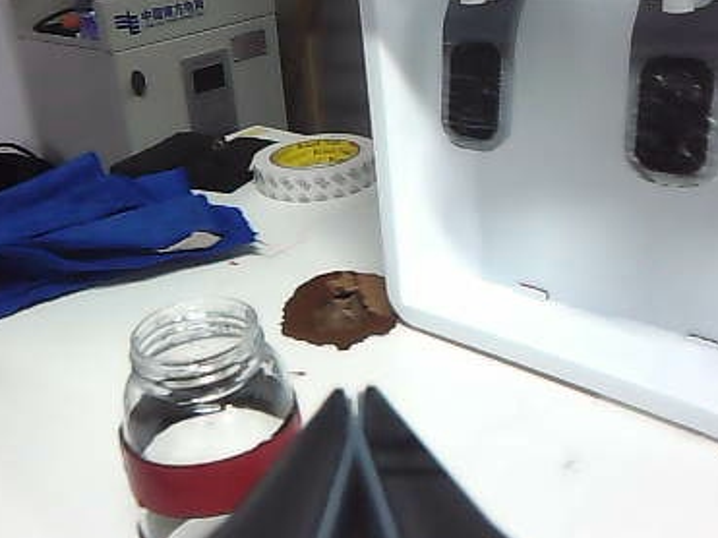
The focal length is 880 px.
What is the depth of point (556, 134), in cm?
44.5
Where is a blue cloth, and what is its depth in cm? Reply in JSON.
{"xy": [66, 231], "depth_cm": 62.3}
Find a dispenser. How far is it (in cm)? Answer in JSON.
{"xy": [639, 84], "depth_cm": 36.4}
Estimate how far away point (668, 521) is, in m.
0.354
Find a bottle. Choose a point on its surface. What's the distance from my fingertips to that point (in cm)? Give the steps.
Where the fingertips would meet: pixel (255, 523), depth ≈ 9.6 cm
Bottle: pixel (213, 415), depth ≈ 28.2 cm
Ahead = object depth − fingertip depth = 28.2 − 9.6 = 18.6 cm
Right of the fingertips ≈ -3.1 cm
Down from the fingertips ≈ 3.8 cm
Distance = √(ahead² + right² + down²) = √(18.6² + (-3.1)² + 3.8²) = 19.2 cm
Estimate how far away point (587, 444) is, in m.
0.402
